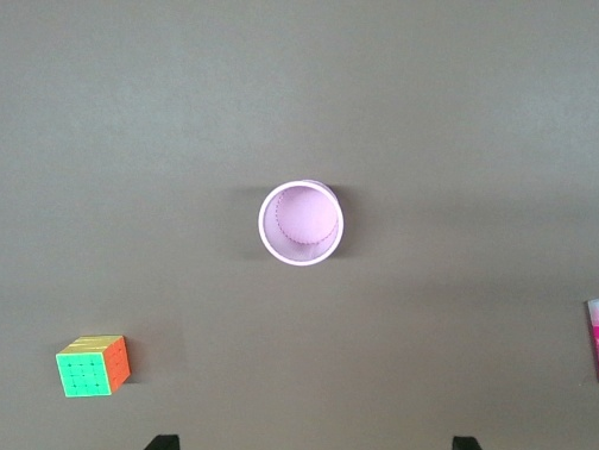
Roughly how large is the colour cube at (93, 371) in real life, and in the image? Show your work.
Physical size: about 7.8 cm
Edges: (90, 337), (96, 395)
Size in the image = sqrt((96 - 90)^2 + (395 - 337)^2) = 58 px
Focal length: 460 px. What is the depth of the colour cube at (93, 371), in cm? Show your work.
Depth = focal length * physical size / size in the image = 460 * 7.8 / 58 = 61.9 cm
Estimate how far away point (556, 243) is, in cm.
59.6
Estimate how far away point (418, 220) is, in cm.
58.5
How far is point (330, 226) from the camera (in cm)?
57.7
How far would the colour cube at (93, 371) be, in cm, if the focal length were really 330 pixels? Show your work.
Depth = focal length * physical size / size in the image = 330 * 7.8 / 58 = 44.4 cm
